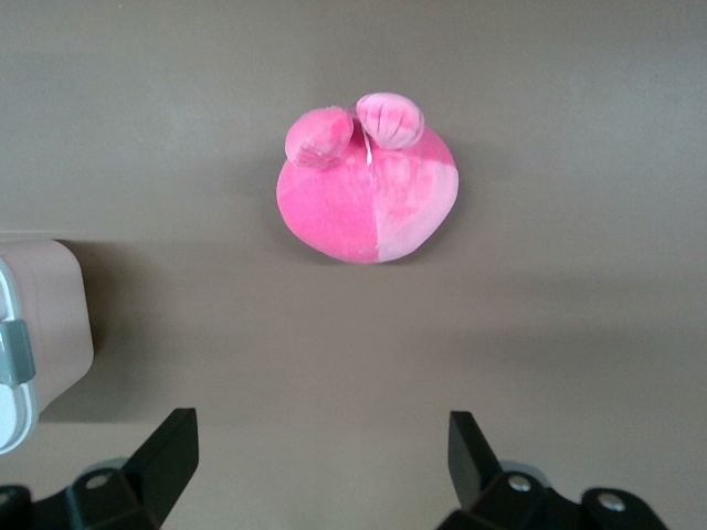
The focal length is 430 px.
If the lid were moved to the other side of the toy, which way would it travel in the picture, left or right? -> right
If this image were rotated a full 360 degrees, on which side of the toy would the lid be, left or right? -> left
